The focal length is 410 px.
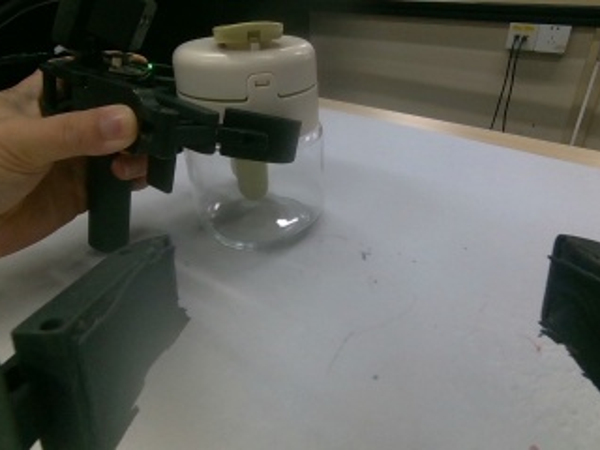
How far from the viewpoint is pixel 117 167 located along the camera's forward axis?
0.220 metres

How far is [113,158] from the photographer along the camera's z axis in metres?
0.222

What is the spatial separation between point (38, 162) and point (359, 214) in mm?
188

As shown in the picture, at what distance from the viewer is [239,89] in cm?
20.0

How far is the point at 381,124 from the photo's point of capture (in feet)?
1.446

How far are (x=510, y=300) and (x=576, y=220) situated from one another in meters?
0.107

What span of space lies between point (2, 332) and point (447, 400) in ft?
0.701

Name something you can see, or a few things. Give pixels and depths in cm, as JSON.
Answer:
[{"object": "rounded cream cap", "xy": [248, 66], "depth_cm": 19.7}]

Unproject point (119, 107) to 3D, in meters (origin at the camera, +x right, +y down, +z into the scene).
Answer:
(-0.077, -0.050, 0.178)

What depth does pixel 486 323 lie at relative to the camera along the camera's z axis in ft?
0.640

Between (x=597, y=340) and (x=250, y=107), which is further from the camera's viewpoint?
(x=250, y=107)

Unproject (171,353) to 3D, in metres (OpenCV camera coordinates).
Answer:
(-0.059, 0.060, 0.192)

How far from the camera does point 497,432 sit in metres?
0.149

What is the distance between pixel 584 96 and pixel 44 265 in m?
1.451

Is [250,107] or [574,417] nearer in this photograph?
[574,417]

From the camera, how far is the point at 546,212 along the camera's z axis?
277 mm

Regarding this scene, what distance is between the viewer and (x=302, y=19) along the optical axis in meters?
1.299

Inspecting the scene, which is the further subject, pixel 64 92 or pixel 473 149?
pixel 473 149
